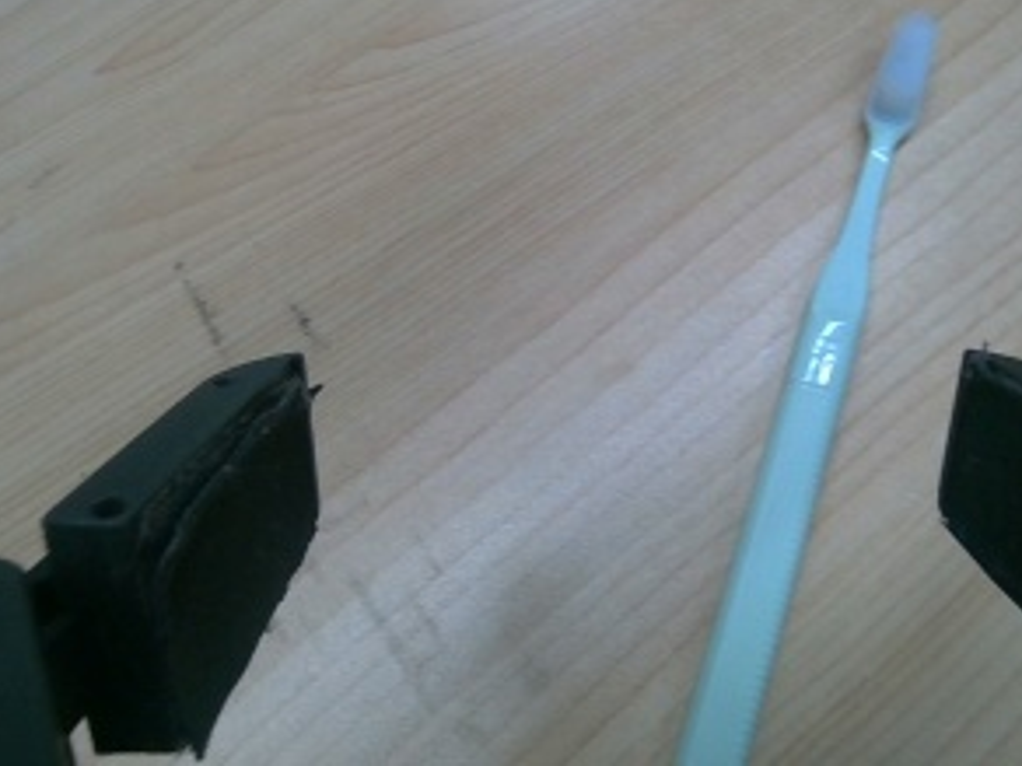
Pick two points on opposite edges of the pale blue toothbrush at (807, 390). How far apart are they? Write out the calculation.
Actual span ≈ 1.2 cm
Edges: (786, 385), (840, 400)
Apparent span = sqrt((840 - 786)^2 + (400 - 385)^2) = 56 px
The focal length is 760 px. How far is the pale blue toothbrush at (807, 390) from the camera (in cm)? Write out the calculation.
Distance from the camera = focal length * actual span / apparent span = 760 * 1.2 / 56 = 16.3 cm
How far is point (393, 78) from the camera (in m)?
0.219
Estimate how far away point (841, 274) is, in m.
0.177
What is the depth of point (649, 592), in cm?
15.8
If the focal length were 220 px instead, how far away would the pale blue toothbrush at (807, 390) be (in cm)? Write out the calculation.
Distance from the camera = focal length * actual span / apparent span = 220 * 1.2 / 56 = 4.7 cm
